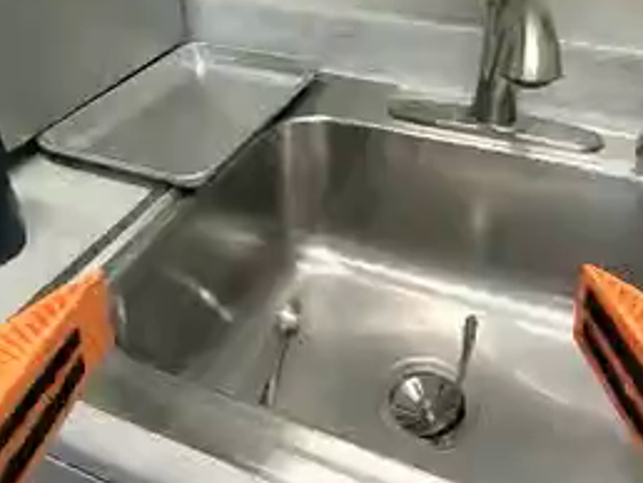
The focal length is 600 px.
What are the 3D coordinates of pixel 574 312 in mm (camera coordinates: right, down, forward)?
(311, 85, 735)

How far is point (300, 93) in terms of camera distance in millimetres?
807

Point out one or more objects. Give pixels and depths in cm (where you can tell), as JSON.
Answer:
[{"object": "steel sink", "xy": [452, 225], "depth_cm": 76.2}, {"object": "faucet", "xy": [512, 38]}, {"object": "shallow metal tray", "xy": [175, 110], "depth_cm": 77.8}]

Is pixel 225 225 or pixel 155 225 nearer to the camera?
pixel 155 225

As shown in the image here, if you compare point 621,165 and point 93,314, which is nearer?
point 93,314

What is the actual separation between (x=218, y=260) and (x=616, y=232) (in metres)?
0.46

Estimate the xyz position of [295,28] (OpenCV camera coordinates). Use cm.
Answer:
(-3.7, -31.4, 84.2)

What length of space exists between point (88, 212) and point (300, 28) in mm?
413

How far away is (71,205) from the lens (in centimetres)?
63.2

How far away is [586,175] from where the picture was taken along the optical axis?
0.66m

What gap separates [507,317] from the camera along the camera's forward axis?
2.485 feet

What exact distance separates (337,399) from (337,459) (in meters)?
0.29

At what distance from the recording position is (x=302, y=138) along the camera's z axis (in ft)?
2.52

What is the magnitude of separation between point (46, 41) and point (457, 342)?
1.981ft

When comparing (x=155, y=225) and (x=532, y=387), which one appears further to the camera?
(x=532, y=387)

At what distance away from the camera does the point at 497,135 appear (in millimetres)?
698

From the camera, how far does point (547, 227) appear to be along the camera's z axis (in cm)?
70.9

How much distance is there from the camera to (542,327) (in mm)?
742
